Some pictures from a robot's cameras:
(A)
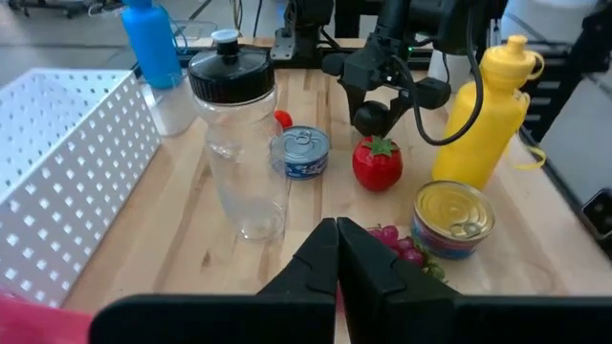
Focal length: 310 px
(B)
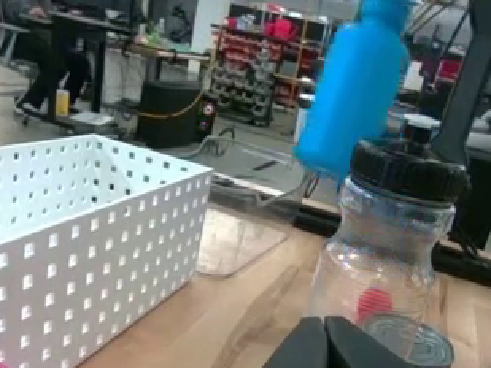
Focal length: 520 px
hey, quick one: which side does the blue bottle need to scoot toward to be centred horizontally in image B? Left
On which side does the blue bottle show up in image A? Left
